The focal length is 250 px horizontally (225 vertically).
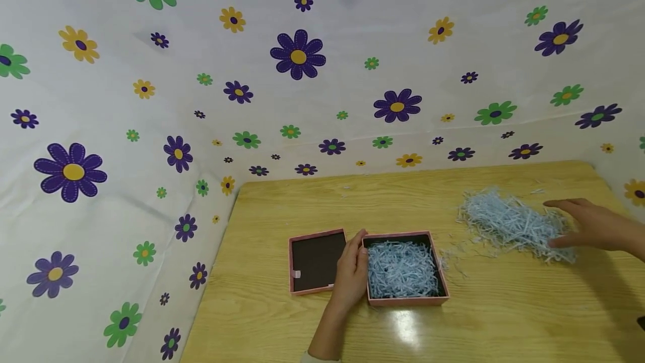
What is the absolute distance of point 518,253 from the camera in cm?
53.5

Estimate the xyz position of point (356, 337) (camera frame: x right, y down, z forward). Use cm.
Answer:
(7.3, 35.9, 51.5)

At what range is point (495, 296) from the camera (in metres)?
0.499

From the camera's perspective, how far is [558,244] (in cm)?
48.8

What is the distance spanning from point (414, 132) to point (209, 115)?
1.634ft

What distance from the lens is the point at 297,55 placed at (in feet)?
1.464

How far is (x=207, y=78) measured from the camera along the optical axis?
1.641 ft

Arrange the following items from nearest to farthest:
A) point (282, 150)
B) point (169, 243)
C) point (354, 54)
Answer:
point (354, 54) → point (169, 243) → point (282, 150)

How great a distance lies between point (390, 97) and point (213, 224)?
0.590 meters

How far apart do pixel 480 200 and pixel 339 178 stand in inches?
14.87

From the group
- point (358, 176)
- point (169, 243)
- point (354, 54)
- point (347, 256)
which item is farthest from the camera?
point (358, 176)

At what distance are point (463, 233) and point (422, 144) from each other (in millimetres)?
259

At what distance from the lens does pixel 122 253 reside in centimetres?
44.7

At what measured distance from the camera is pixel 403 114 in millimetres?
550

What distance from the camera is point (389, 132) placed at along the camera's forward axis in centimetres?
60.6

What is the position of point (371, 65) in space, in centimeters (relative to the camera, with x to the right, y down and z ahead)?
(9.2, -23.8, 45.8)

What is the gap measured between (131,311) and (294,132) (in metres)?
0.514

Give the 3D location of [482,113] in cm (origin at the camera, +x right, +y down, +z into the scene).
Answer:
(34.7, -16.2, 53.5)

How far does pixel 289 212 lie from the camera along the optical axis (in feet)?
2.406

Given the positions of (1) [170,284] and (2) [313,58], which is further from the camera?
(1) [170,284]

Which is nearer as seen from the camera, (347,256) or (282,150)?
(347,256)

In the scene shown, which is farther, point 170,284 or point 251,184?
point 251,184

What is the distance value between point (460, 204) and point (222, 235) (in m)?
0.670
